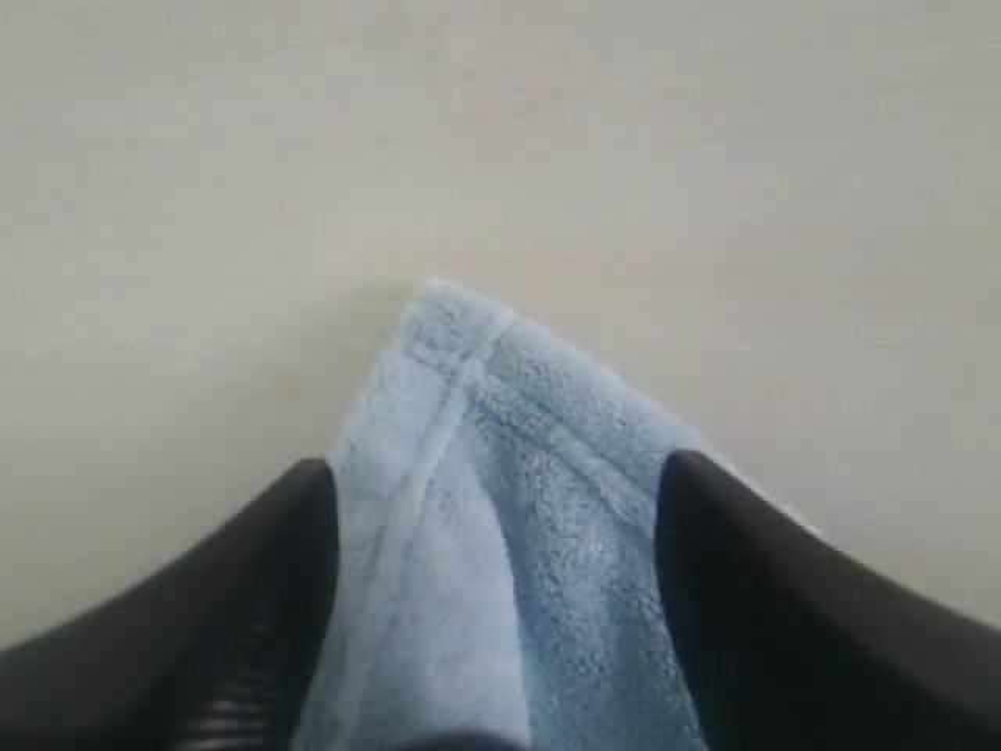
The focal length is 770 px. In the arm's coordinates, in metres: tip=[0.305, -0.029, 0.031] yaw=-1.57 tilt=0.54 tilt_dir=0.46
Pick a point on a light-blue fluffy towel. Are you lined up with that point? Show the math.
Light-blue fluffy towel: at (532, 532)
Where the gripper would land: (551, 520)
Offset right in the picture ≈ -0.004 m
Offset up in the picture ≈ -0.003 m
Picture right, in the arm's axes = (cos(yaw), sin(yaw)) = (cos(-1.57), sin(-1.57)) = (0.001, -1.000)
Picture up, in the arm's axes = (-sin(yaw), cos(yaw)) = (1.000, 0.001)
Move = offset right · picture right + offset up · picture up = -0.004 · (0.001, -1.000) + (-0.003) · (1.000, 0.001) = (-0.003, 0.004) m
Goal = tip + move = (0.305, -0.029) + (-0.003, 0.004) = (0.302, -0.025) m
Length of the move = √((-0.003)² + 0.004²) = 0.005 m
Lined up (within 0.02 m)? 0.005 < 0.02, so yes
